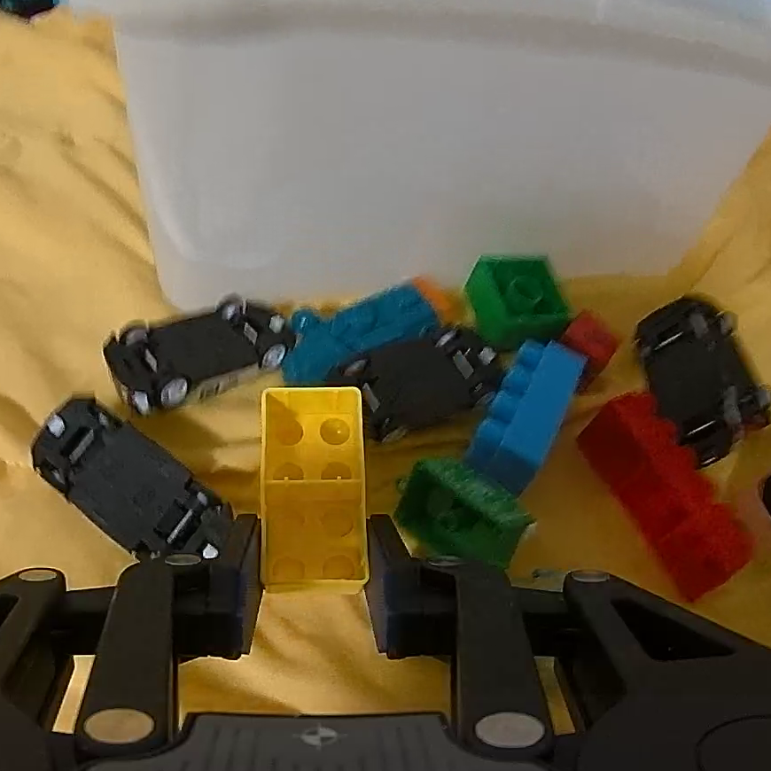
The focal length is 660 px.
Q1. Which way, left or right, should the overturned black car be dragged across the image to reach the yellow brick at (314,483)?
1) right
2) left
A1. 1

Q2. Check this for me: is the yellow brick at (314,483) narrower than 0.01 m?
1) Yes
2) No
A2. 2

